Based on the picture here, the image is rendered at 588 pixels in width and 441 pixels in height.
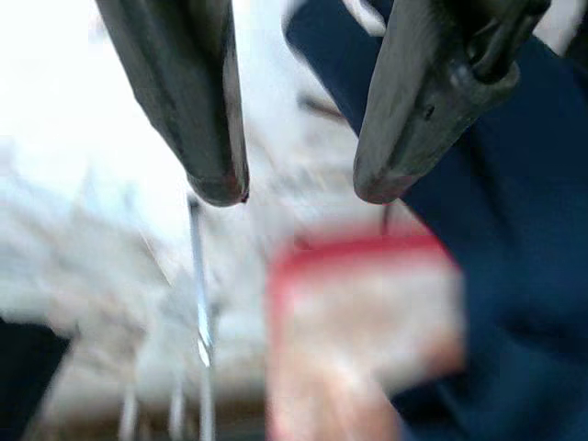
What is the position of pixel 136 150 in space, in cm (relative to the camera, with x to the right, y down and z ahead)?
(-36.5, -17.7, 84.6)

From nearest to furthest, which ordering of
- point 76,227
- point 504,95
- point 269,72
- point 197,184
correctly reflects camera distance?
point 504,95 < point 197,184 < point 269,72 < point 76,227

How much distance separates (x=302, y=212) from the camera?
1.00 metres

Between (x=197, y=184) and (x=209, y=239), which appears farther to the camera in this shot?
(x=209, y=239)

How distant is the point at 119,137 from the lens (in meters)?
0.82

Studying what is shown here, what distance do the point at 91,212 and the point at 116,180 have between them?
0.417 ft

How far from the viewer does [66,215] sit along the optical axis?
3.066 feet

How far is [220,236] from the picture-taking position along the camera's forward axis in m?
1.03

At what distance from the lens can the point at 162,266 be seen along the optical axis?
3.568 feet

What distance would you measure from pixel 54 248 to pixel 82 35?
583 millimetres

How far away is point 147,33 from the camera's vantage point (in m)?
0.06

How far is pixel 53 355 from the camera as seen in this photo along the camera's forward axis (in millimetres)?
922

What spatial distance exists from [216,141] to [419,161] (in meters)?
0.04

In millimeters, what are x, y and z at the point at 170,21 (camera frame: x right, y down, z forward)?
(-21, -35, 62)

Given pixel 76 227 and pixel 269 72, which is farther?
pixel 76 227

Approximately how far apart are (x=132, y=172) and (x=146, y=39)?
0.90 meters

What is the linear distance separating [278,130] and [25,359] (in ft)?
2.69

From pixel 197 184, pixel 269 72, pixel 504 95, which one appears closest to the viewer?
pixel 504 95

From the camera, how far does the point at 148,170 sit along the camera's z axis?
2.884ft

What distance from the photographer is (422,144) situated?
68 mm

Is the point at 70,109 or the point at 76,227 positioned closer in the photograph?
the point at 70,109

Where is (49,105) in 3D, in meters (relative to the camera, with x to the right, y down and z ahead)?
(-0.518, -0.258, 0.770)

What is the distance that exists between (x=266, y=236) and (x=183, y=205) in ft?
0.81
